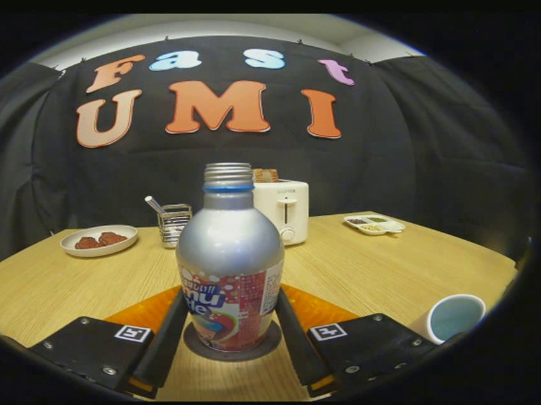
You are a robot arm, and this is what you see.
1. camera to the surface at column 374, row 141 longer than camera to the surface at column 338, row 253?
yes
2. Which has the larger distance to the camera, the surface at column 91, row 234 or the surface at column 237, row 277?
the surface at column 91, row 234
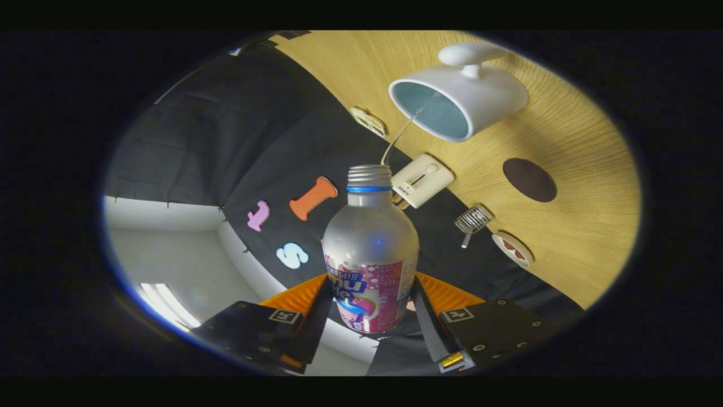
3. camera to the surface at column 438, row 260 longer than camera to the surface at column 430, row 302?
yes
4. Which has the larger distance to the camera, the surface at column 240, row 290 or the surface at column 439, row 203?
the surface at column 240, row 290
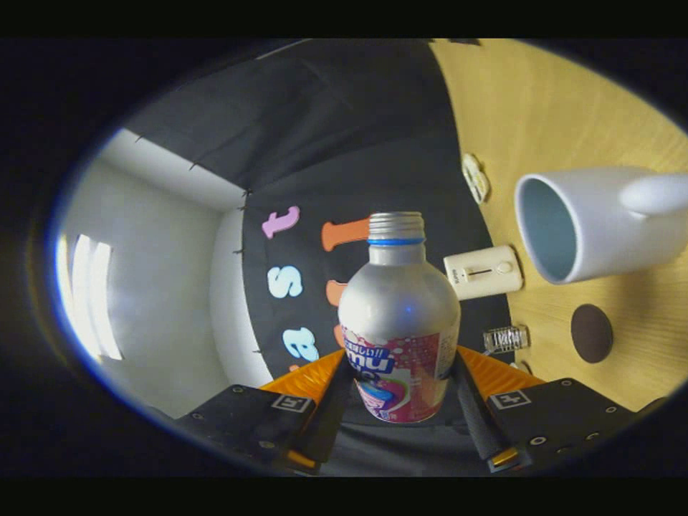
5. camera to the small pale disc near column 476, row 177 longer than camera to the silver bottle near column 398, row 315?
yes
6. Which has the larger distance to the camera, the surface at column 232, row 123 or the surface at column 409, row 408?
the surface at column 232, row 123
